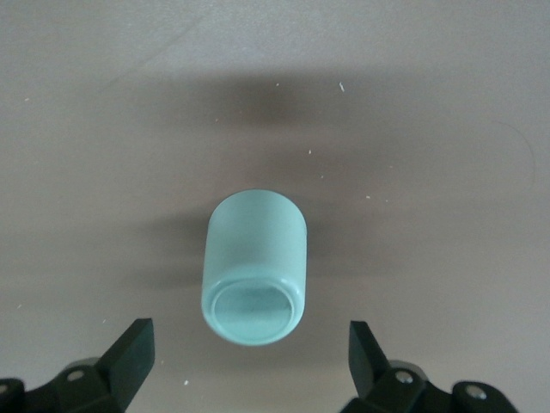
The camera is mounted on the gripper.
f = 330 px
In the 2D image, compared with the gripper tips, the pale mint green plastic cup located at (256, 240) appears higher.
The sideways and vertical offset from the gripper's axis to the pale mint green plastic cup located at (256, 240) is 0.1 cm to the left and 3.7 cm up.
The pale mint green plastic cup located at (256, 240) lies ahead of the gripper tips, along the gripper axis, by 3.4 cm.
